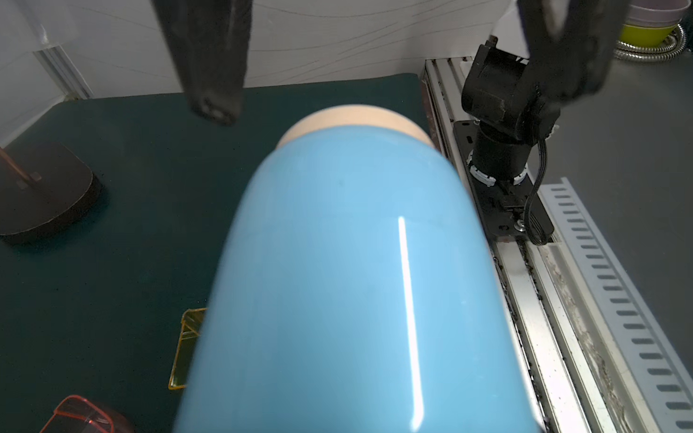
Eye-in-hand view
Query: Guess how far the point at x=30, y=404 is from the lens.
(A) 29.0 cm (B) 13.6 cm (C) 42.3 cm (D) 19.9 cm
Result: (A)
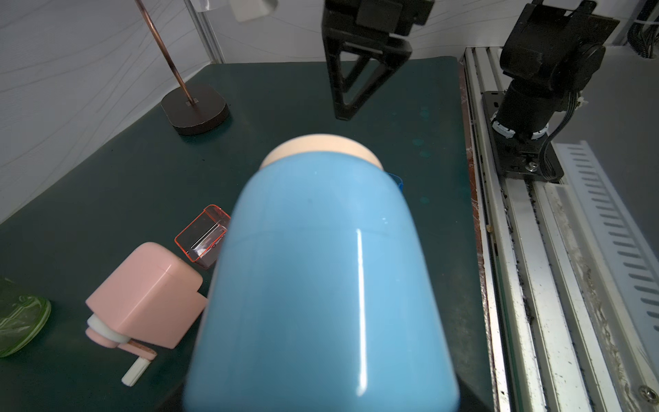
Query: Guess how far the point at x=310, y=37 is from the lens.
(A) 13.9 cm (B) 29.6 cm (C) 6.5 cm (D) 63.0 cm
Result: (D)
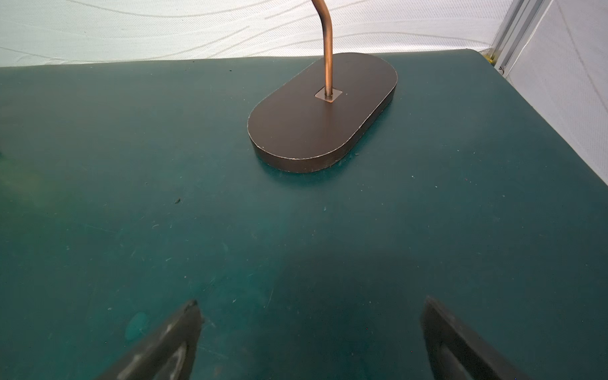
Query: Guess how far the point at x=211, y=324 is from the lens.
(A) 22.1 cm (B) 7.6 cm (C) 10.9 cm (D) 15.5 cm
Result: (D)
